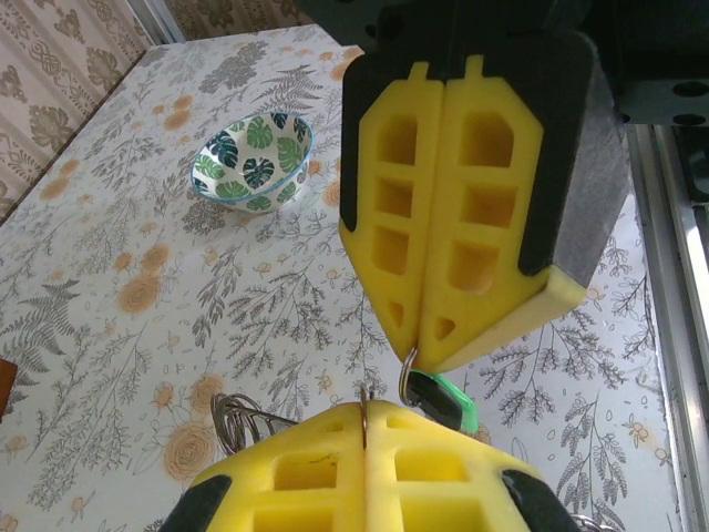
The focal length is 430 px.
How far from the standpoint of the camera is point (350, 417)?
83mm

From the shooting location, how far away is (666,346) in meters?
0.278

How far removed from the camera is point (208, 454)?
12.14 inches

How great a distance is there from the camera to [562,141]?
69 millimetres

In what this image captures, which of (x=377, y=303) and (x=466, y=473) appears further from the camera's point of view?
(x=377, y=303)

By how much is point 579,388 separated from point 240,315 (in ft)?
0.868

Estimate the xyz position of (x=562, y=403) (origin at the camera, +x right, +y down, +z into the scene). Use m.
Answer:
(0.130, 0.087, 0.273)

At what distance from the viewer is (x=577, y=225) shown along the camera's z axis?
0.257 ft

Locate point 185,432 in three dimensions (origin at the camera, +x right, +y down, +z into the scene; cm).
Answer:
(-13.0, 12.5, 32.2)

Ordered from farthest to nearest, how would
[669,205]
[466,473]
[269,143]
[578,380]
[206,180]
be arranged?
[269,143] → [206,180] → [669,205] → [578,380] → [466,473]

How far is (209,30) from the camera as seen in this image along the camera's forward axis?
76.6cm

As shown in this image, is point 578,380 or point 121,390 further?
point 121,390

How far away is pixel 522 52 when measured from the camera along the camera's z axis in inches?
2.79

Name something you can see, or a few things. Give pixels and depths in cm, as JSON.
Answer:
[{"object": "green-headed key", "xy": [452, 403], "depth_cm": 10.6}, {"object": "leaf-patterned bowl", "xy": [252, 161], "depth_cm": 46.0}]

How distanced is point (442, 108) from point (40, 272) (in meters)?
0.535

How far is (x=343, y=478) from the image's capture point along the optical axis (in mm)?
64

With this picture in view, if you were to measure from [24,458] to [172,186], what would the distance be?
298mm

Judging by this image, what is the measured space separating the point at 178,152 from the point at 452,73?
20.85 inches
